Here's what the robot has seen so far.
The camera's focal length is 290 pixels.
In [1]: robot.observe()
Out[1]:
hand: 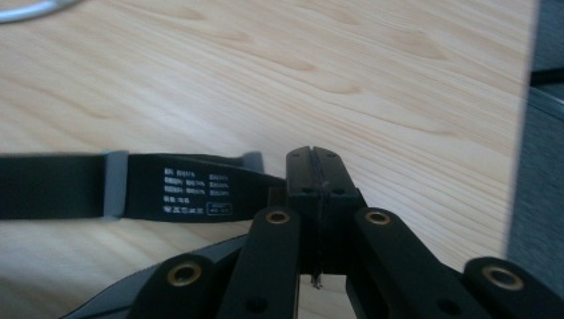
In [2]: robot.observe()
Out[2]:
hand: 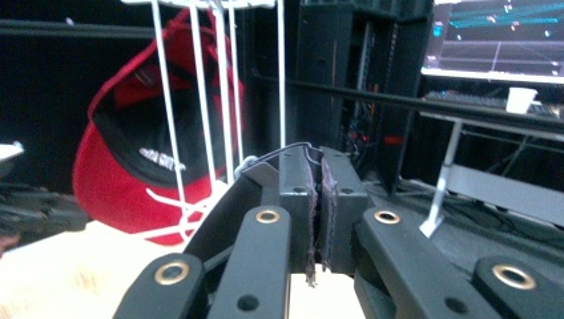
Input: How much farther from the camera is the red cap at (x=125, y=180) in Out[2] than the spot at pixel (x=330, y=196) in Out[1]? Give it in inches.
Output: 12.0 in
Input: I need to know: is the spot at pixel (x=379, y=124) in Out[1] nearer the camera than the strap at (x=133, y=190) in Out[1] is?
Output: no
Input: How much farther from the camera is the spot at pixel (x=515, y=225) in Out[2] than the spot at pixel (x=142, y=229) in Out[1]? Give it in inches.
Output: 59.4 in
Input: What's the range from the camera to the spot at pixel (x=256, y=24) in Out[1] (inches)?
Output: 7.9 in
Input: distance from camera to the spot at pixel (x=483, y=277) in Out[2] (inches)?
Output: 2.1 in
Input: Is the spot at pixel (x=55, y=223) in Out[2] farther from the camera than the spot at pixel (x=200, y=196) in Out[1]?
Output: yes
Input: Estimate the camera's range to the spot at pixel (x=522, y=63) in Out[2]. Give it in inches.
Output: 46.7 in
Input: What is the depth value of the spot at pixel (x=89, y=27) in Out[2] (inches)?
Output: 39.9 in
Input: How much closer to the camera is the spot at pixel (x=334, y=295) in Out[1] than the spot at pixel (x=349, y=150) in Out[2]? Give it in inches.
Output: 71.1 in
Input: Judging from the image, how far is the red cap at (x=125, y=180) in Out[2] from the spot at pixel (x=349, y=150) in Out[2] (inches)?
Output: 66.7 in
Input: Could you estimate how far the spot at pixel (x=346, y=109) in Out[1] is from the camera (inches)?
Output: 7.1 in
